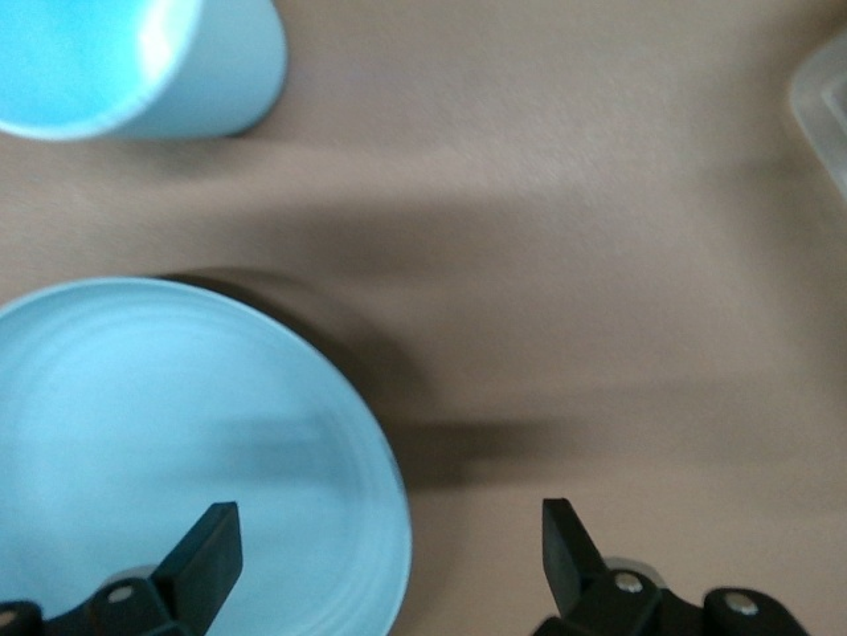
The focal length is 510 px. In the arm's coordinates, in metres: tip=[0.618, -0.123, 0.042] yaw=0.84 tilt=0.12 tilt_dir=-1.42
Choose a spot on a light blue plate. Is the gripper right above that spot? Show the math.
Light blue plate: pixel (156, 400)
Spot straight below the gripper: (409, 436)
Gap right in the picture ≈ -0.108 m
Gap up in the picture ≈ 0.016 m
Picture right, in the arm's axes = (cos(yaw), sin(yaw)) = (cos(0.84), sin(0.84)) = (0.667, 0.745)
Picture up, in the arm's axes = (-sin(yaw), cos(yaw)) = (-0.745, 0.667)
Move = gap right × picture right + gap up × picture up = -0.108 × (0.667, 0.745) + 0.016 × (-0.745, 0.667) = (-0.084, -0.070) m
New position = tip + move = (0.618, -0.123) + (-0.084, -0.070) = (0.534, -0.193) m
Length of the move = √((-0.084)² + (-0.070)²) = 0.109 m
Lined up (within 0.02 m)? 0.109 ≥ 0.02, so no
